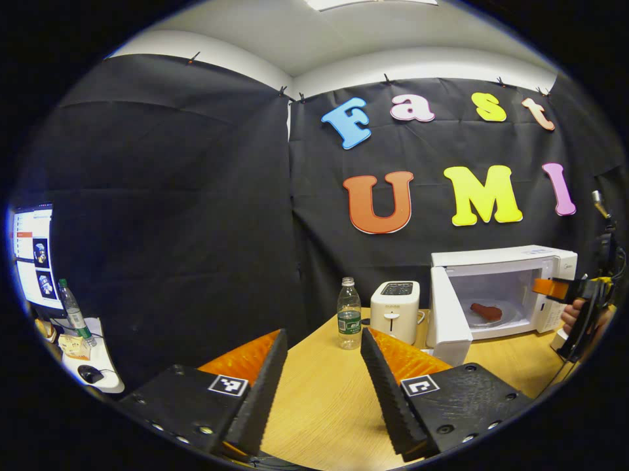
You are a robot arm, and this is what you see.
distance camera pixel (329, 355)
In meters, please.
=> 0.430 meters
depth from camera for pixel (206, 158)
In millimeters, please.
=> 717 millimeters
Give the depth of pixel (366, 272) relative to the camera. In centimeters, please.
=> 87.0 centimeters
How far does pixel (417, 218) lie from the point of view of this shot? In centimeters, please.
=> 79.3 centimeters
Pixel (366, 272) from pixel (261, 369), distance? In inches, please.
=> 32.9 inches
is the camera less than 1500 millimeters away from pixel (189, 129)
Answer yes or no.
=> yes
